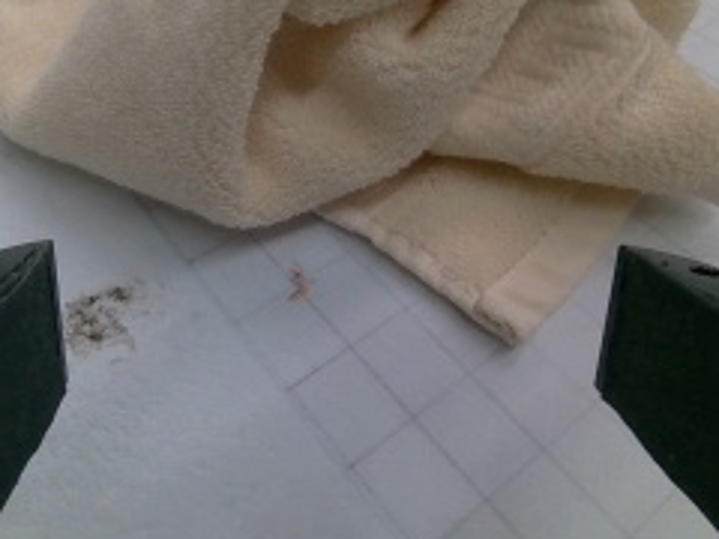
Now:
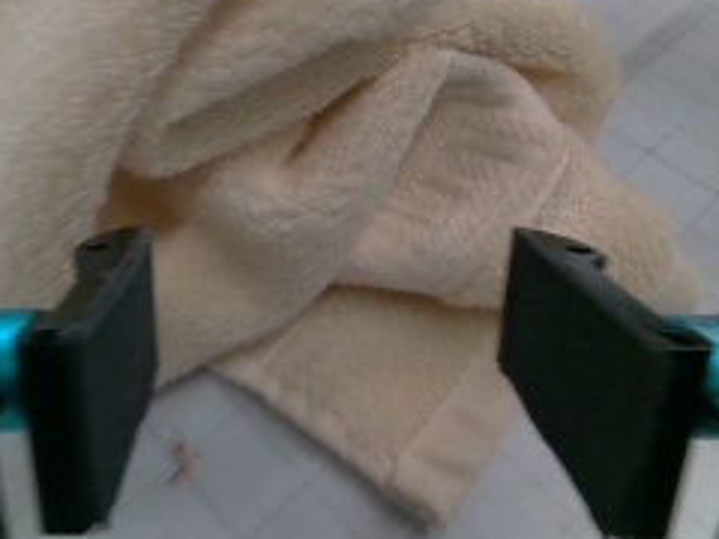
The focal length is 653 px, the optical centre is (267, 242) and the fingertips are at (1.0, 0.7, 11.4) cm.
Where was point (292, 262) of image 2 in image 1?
[411, 110]
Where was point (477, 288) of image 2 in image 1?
[562, 155]
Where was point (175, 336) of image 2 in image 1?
[306, 172]
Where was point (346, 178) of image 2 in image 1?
[462, 40]
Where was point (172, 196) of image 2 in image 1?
[314, 55]
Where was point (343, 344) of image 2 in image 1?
[439, 203]
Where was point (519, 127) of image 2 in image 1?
[608, 20]
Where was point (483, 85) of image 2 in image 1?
out of view
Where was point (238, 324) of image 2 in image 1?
[358, 167]
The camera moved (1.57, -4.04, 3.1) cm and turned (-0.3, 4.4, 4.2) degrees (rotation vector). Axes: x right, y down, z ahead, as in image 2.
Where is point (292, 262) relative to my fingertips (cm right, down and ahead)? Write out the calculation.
Match in image 1: (411, 110)
Lens distortion: small
Without the rotation = (411, 110) rotated by (0.3, -4.4, -4.2) degrees = (349, 100)
Disparity in y = 100 - 262 = -162 px
Pixels from centre = 100 - 242 = -142 px
Depth = (focal length * move down - pixels from centre * move ahead) / disparity = (653 * (-4.04) - (-142) * 3.1) / (-162) = (-2638.12 - (-440.2)) / (-162) = -2197.92 / (-162) = 13.6 cm
Right of the camera = (x - centre x) * depth / focal length = (292 - 267) * 13.6 / 653 = 0.5 cm
Down from the camera = (y - centre y) * depth / focal length = (262 - 242) * 13.6 / 653 = 0.4 cm
From the fingertips = (right, down, depth) - fingertips = (0.5, 0.4, 13.6) - (1.0, 0.7, 11.4) = (-0.5, -0.3, 2.2) cm
Would the fingertips close on that exact spot? no
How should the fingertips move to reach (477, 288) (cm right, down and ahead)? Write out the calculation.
Match in image 1: (562, 155)
Lens distortion: small
Without the rotation = (562, 155) rotated by (0.3, -4.4, -4.2) degrees = (497, 135)
Disparity in y = 135 - 288 = -153 px
Pixels from centre = 135 - 242 = -107 px
Depth = (focal length * move down - pixels from centre * move ahead) / disparity = (653 * (-4.04) - (-107) * 3.1) / (-153) = (-2638.12 - (-331.7)) / (-153) = -2306.42 / (-153) = 15.1 cm
Right of the camera = (x - centre x) * depth / focal length = (477 - 267) * 15.1 / 653 = 4.9 cm
Down from the camera = (y - centre y) * depth / focal length = (288 - 242) * 15.1 / 653 = 1.1 cm
From the fingertips = (right, down, depth) - fingertips = (4.9, 1.1, 15.1) - (1.0, 0.7, 11.4) = (3.9, 0.4, 3.7) cm
Would the fingertips close on that exact spot? no
